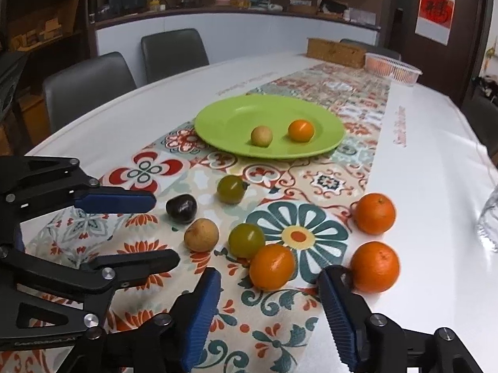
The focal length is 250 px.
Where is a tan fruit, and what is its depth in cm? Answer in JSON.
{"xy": [202, 235], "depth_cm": 17.7}
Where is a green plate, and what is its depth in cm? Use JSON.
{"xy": [227, 124], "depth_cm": 34.7}
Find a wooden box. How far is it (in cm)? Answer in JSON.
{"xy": [336, 51], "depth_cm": 87.0}
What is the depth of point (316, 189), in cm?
25.9
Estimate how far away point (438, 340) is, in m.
0.061
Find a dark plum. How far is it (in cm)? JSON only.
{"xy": [181, 208], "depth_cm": 20.1}
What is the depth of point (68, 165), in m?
0.125
